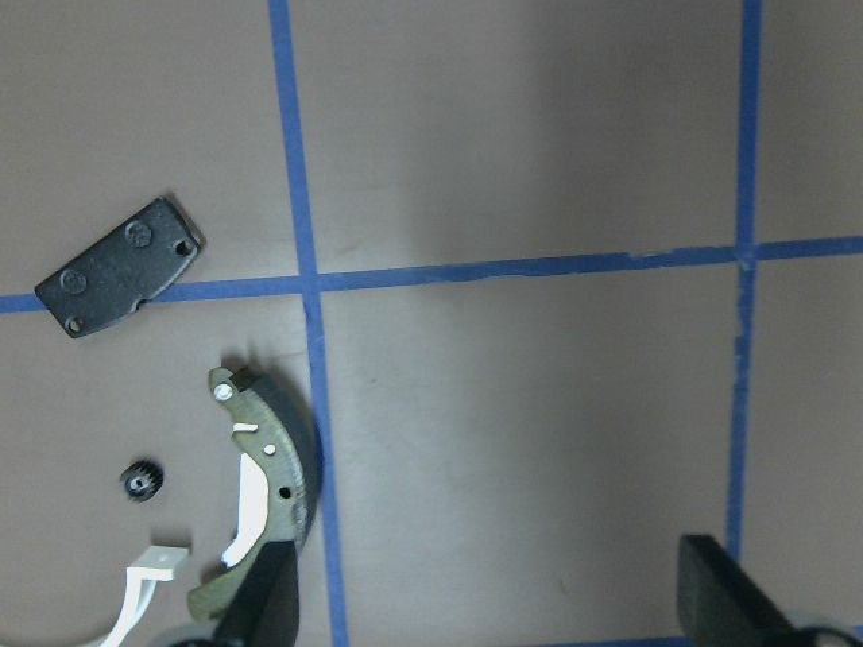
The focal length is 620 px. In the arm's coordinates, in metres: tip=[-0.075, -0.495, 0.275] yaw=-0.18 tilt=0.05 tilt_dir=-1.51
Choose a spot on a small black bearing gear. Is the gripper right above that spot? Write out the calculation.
Small black bearing gear: at (142, 479)
Spot straight below the gripper: (452, 368)
Error right in the picture ≈ -0.184 m
Error up in the picture ≈ -0.064 m
Picture right, in the arm's axes = (cos(yaw), sin(yaw)) = (cos(-0.18), sin(-0.18)) = (0.984, -0.179)
Picture up, in the arm's axes = (-sin(yaw), cos(yaw)) = (0.179, 0.984)
Move = error right × picture right + error up × picture up = -0.184 × (0.984, -0.179) + (-0.064) × (0.179, 0.984) = (-0.193, -0.030) m
Goal = tip + move = (-0.075, -0.495) + (-0.193, -0.030) = (-0.268, -0.525) m
Distance to move = √((-0.193)² + (-0.030)²) = 0.195 m
Lined up (within 0.02 m)? 0.195 ≥ 0.02, so no
